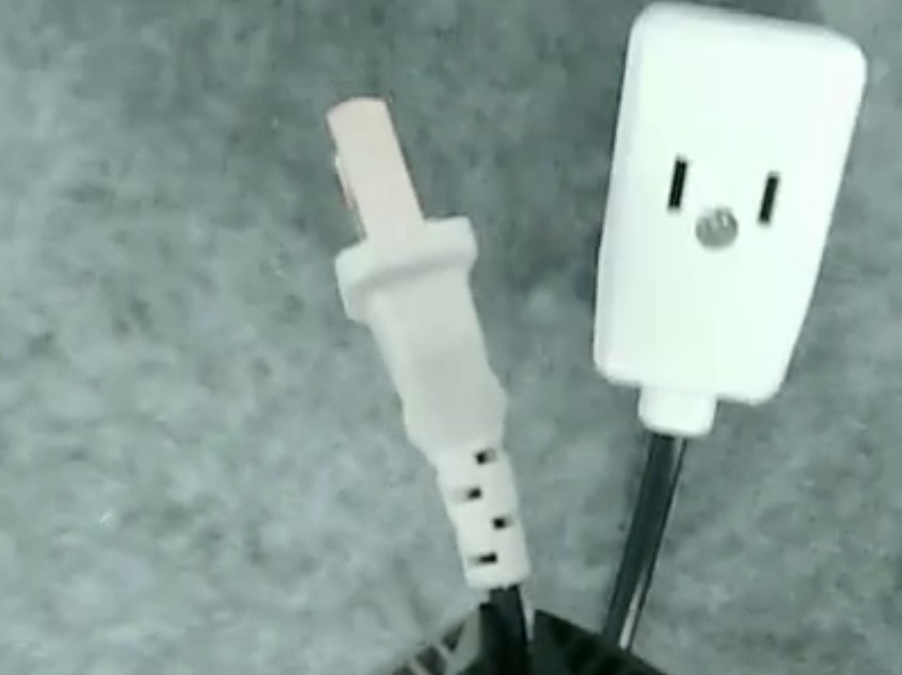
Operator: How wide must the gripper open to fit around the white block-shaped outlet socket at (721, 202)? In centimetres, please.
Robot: approximately 3.0 centimetres
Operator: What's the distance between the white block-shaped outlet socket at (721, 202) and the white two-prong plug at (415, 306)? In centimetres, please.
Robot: approximately 4.7 centimetres
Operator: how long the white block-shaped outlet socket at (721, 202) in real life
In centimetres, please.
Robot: approximately 5.9 centimetres
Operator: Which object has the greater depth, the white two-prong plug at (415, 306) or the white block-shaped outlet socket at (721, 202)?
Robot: the white block-shaped outlet socket
